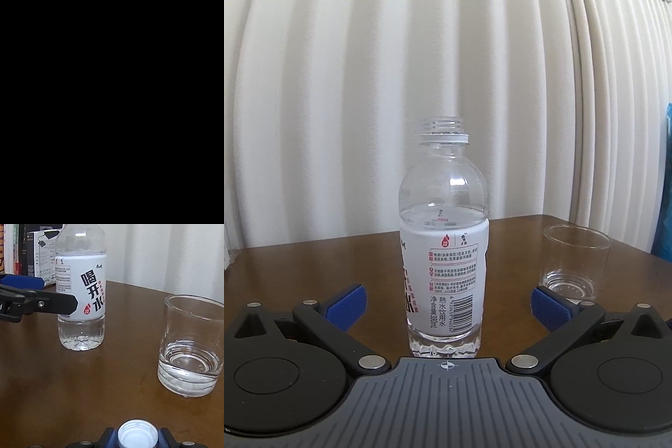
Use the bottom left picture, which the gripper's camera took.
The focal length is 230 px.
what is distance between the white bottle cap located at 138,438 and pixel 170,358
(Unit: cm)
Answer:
About 9.9 cm.
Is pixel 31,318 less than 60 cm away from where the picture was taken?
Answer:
yes
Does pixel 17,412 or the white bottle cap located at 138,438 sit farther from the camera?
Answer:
Pixel 17,412 sits farther back.
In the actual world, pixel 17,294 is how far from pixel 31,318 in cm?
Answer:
23.6 cm or so.
